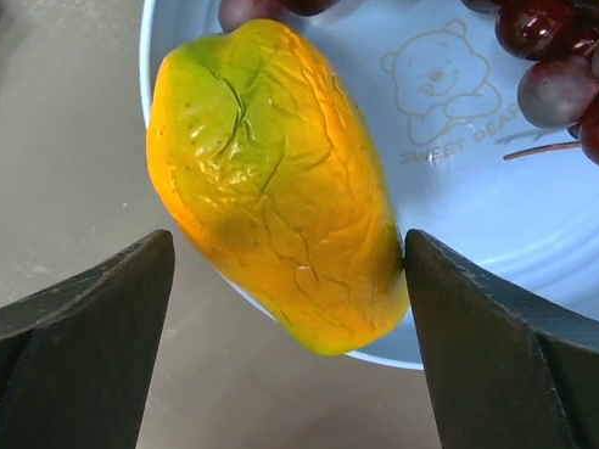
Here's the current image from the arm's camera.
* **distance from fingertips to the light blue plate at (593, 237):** 11.3 centimetres.
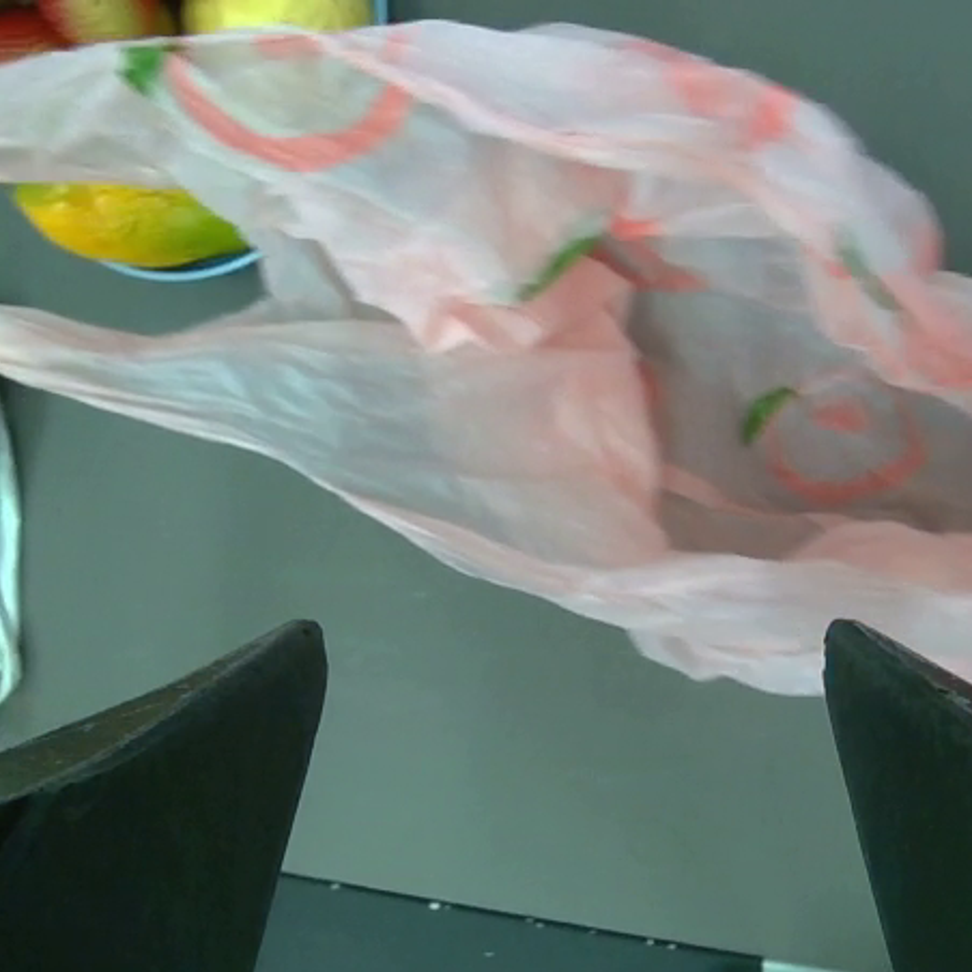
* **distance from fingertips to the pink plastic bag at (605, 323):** 19.6 centimetres.
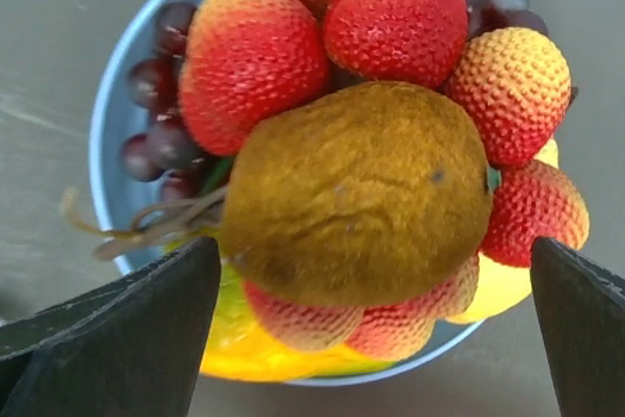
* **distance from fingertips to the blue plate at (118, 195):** 13.6 centimetres.
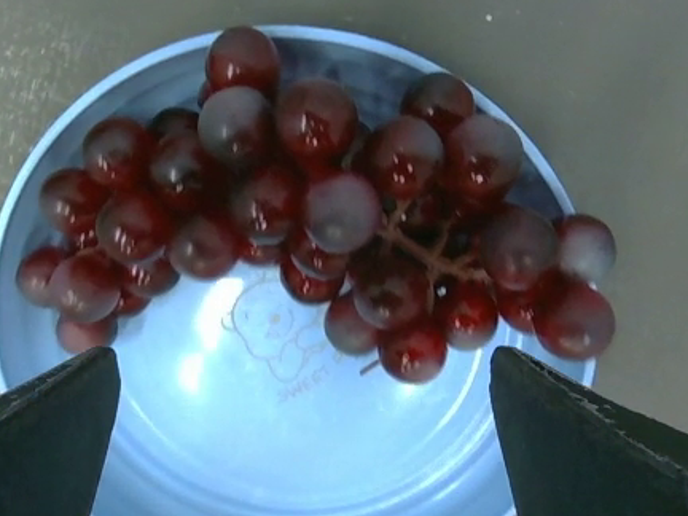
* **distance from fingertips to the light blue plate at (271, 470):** 11.1 centimetres.
